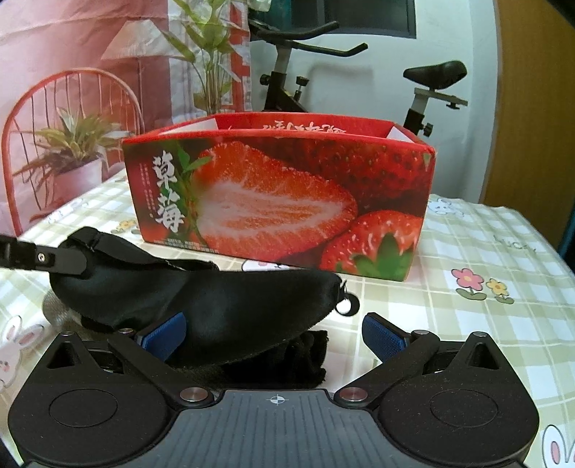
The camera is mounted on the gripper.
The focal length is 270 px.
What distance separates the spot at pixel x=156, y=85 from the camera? 636 millimeters.
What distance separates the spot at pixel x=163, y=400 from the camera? 48 millimeters.
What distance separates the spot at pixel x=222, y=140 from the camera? 219 millimeters.
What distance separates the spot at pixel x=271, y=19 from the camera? 1263 millimeters.
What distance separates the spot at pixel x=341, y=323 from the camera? 203 millimeters.
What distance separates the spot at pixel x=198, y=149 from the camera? 228 millimeters.
